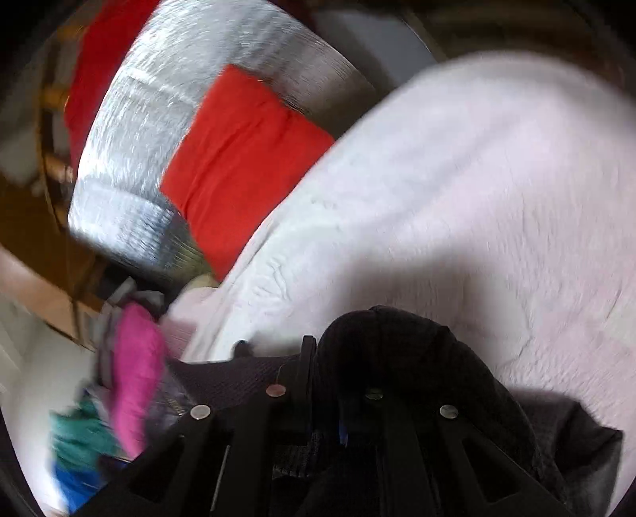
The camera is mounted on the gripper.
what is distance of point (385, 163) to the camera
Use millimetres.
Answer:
Roughly 218 mm
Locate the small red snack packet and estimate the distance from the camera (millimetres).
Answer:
Small red snack packet not visible
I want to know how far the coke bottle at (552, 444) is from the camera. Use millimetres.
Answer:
Not visible
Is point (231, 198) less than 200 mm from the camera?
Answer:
No
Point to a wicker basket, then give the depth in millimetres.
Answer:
Not in view
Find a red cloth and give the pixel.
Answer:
(238, 158)
